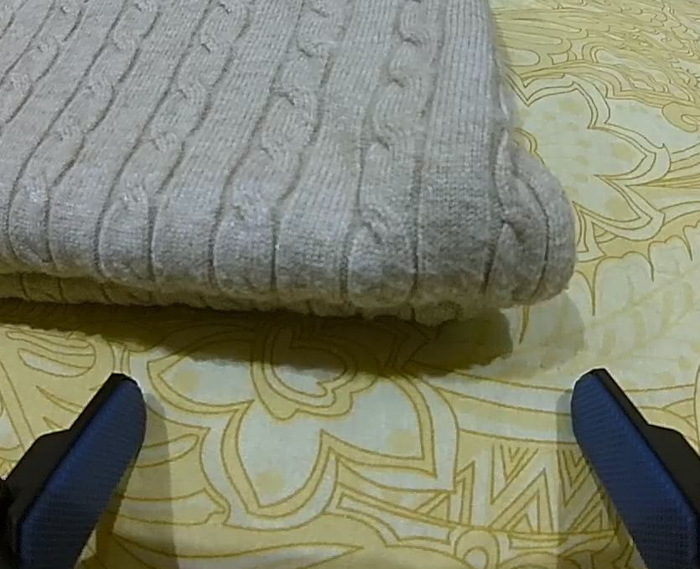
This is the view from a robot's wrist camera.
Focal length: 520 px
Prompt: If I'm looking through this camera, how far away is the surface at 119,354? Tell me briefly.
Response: Around 4.9 in.

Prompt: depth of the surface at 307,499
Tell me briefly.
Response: It's 4.1 in away.

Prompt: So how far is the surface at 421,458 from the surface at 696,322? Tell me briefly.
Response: approx 3.5 in

